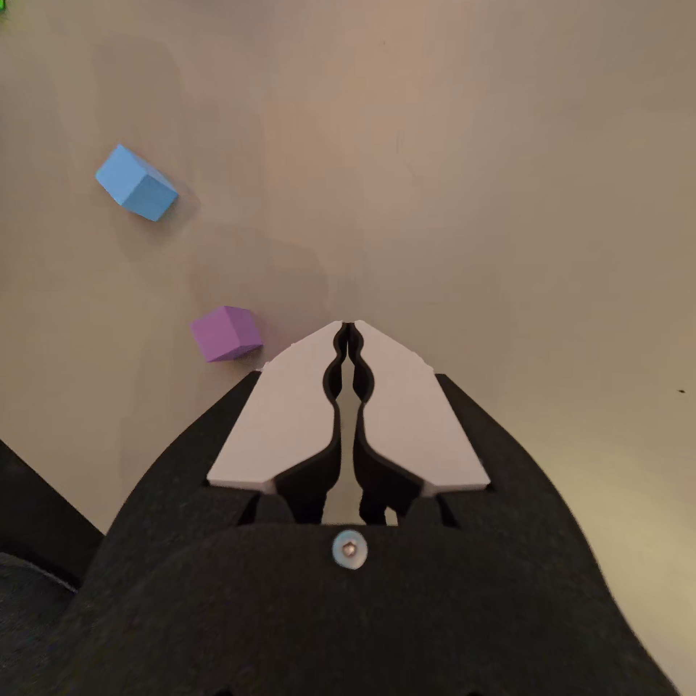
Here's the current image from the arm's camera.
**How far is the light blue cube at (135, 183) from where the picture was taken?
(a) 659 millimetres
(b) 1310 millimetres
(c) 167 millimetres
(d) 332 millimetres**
c

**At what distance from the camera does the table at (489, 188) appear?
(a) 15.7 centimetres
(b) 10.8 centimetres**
a

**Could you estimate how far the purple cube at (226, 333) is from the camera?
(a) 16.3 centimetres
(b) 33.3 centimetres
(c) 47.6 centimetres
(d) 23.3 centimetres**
a

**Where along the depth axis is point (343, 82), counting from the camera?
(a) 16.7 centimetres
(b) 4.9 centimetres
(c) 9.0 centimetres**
a

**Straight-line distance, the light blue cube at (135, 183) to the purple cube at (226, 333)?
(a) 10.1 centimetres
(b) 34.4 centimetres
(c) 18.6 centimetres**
a

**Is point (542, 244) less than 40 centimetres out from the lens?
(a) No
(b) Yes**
b

